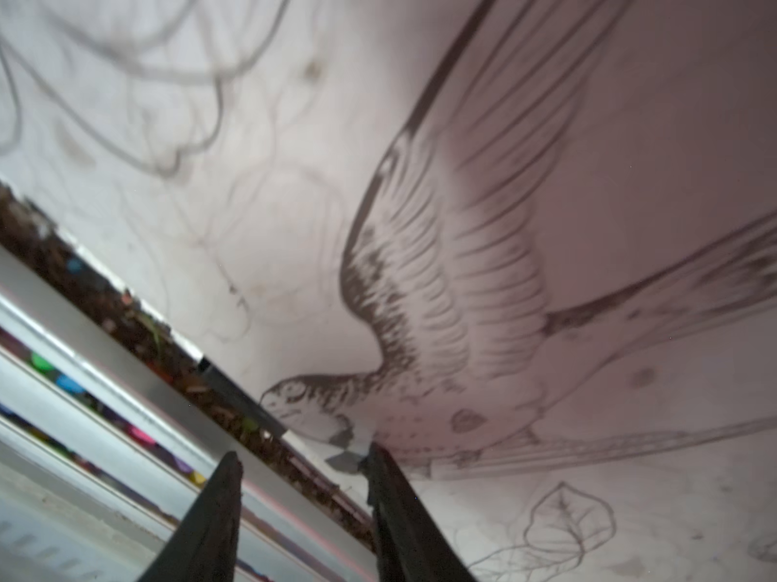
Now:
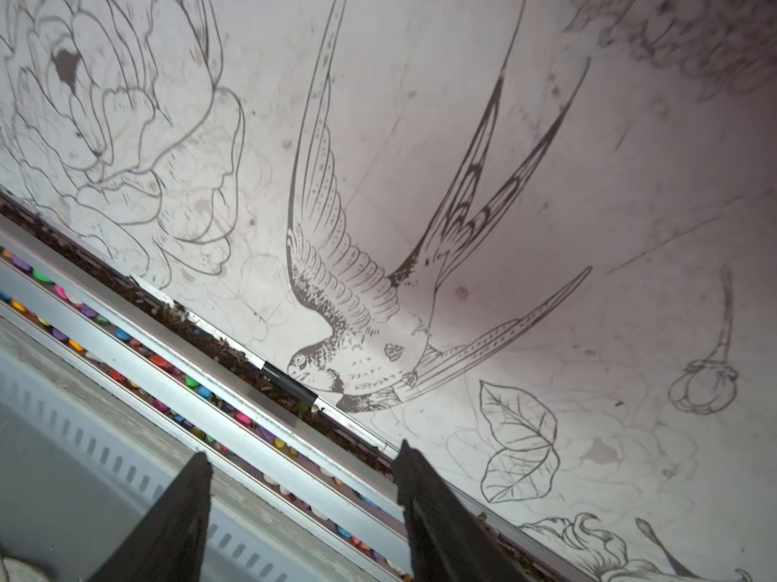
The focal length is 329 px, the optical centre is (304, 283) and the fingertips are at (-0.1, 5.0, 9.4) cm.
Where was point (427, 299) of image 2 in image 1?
[583, 369]
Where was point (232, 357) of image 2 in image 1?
[143, 329]
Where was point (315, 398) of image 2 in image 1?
[284, 430]
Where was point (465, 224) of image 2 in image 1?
[757, 276]
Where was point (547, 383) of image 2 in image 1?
[640, 503]
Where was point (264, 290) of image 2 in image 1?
[273, 251]
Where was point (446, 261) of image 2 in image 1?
[667, 324]
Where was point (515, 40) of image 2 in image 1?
out of view
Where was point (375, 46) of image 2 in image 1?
out of view
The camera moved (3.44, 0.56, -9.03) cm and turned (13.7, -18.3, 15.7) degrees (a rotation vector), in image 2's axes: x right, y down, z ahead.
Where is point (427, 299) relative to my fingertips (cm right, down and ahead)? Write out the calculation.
In image 1: (583, 369)
Lens distortion: small
Without the rotation = (583, 369) rotated by (-13.7, 18.3, -15.7) degrees = (929, 377)
Shift in x = 929 - 427 = 502 px
Pixels from centre = 929 - 304 = 625 px
Depth = (focal length * move right - pixels from centre * move ahead) / shift = (329 * 3.44 - 625 * (-9.03)) / 502 = (1131.76 - (-5643.75)) / 502 = 6775.51 / 502 = 13.5 cm
Right of the camera = (x - centre x) * depth / focal length = (427 - 304) * 13.5 / 329 = 5.0 cm
Down from the camera = (y - centre y) * depth / focal length = (299 - 283) * 13.5 / 329 = 0.7 cm
From the fingertips = (right, down, depth) - fingertips = (5.0, 0.7, 13.5) - (-0.1, 5.0, 9.4) = (5.1, -4.3, 4.1) cm
Would the fingertips close on that exact spot? no
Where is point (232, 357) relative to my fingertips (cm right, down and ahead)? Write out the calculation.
In image 1: (143, 329)
Lens distortion: small
Without the rotation = (143, 329) rotated by (-13.7, 18.3, -15.7) degrees = (279, 433)
Shift in y = 433 - 357 = 76 px
Pixels from centre = 433 - 283 = 150 px
Depth = (focal length * move down - pixels from centre * move ahead) / shift = (329 * 0.56 - 150 * (-9.03)) / 76 = (184.24 - (-1354.5)) / 76 = 1538.74 / 76 = 20.2 cm
Right of the camera ≈ -4.4 cm
Down from the camera ≈ 4.2 cm
From the fingertips = (right, down, depth) - fingertips = (-4.4, 4.2, 20.2) - (-0.1, 5.0, 9.4) = (-4.3, -0.8, 10.8) cm
Would the fingertips close on that exact spot? no
